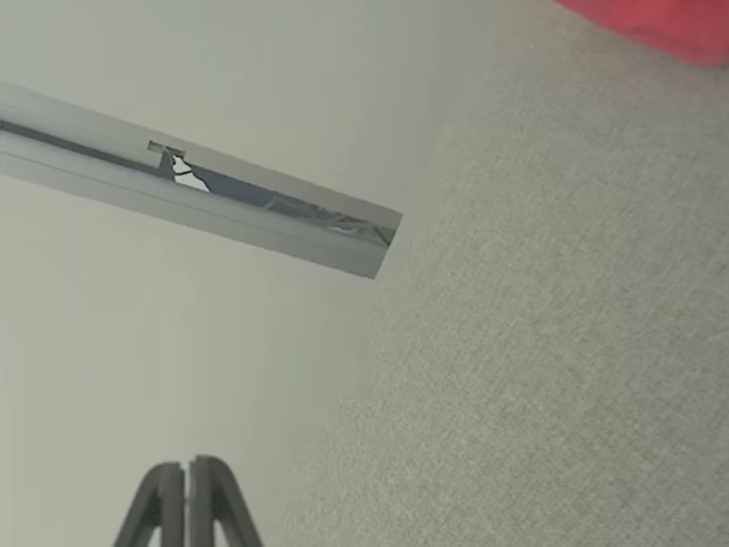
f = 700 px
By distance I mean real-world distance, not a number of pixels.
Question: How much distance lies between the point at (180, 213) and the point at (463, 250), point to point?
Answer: That's roughly 0.407 m.

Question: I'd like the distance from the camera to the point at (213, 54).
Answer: Somewhere near 0.656 m.

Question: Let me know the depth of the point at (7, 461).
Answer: Around 0.725 m.

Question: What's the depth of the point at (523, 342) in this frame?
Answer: Approximately 0.281 m.

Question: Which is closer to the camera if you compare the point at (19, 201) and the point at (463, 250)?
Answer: The point at (463, 250) is closer.

